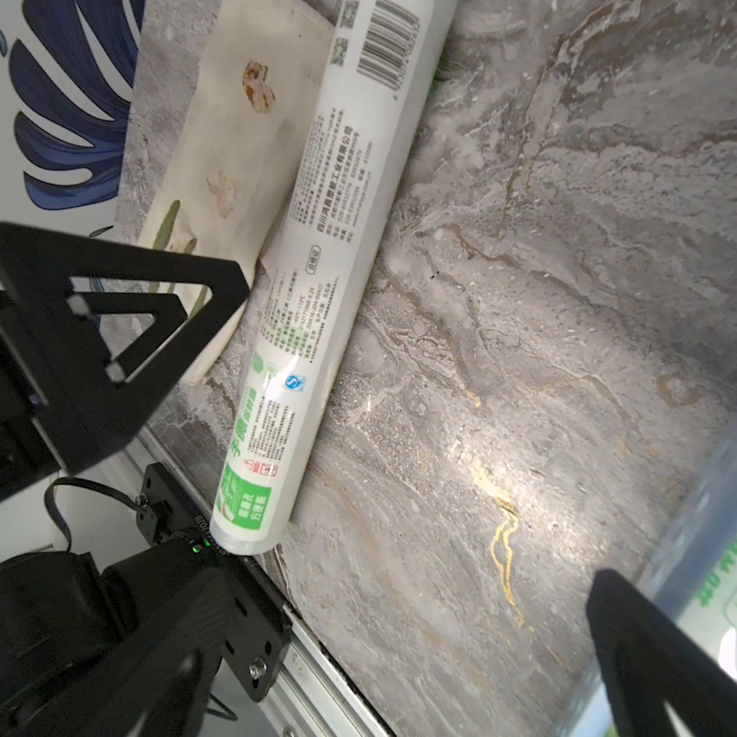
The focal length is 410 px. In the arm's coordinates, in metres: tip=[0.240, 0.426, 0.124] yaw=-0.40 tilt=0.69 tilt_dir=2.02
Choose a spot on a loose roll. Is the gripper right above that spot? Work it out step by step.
Loose roll: at (312, 287)
Spot straight below the gripper: (544, 478)
Gap right in the image: about -0.108 m
Gap up in the image: about 0.084 m
Image right, in the arm's axes = (cos(yaw), sin(yaw)) = (cos(-0.40), sin(-0.40)) = (0.921, -0.389)
Image up, in the arm's axes = (-sin(yaw), cos(yaw)) = (0.389, 0.921)
Move = gap right * image right + gap up * image up = -0.108 * (0.921, -0.389) + 0.084 * (0.389, 0.921) = (-0.067, 0.119) m
Goal = tip + move = (0.240, 0.426) + (-0.067, 0.119) = (0.173, 0.545) m
Distance to move = sqrt((-0.067)^2 + 0.119^2) = 0.137 m
Lined up (within 0.02 m)? 0.137 >= 0.02, so no
